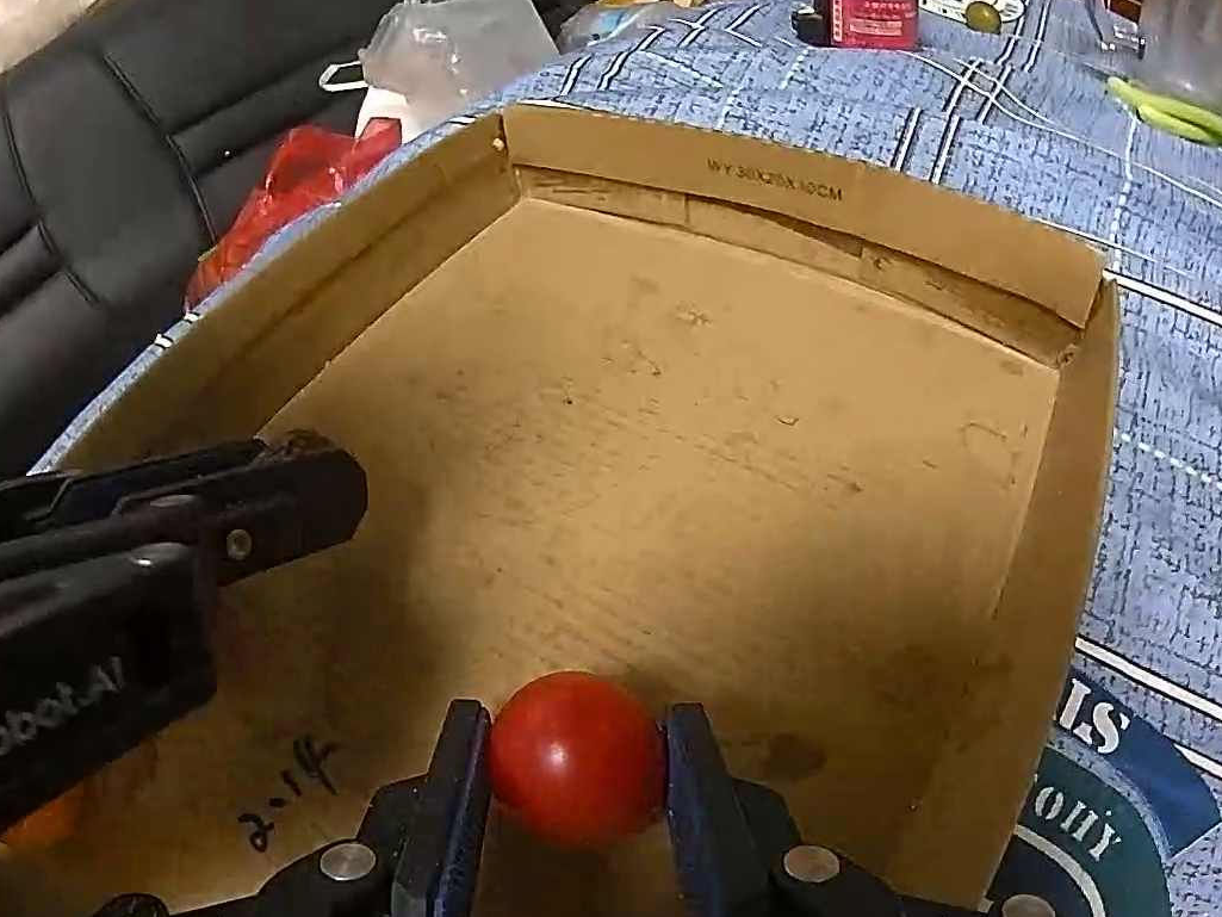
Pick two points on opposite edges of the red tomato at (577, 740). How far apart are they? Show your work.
True size ≈ 2.7 cm
Opposite edges: (577, 671), (577, 847)
Size in pixels = 847 − 671 = 176 px
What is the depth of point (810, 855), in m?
0.078
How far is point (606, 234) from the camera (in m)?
0.224
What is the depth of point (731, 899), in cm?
7.3
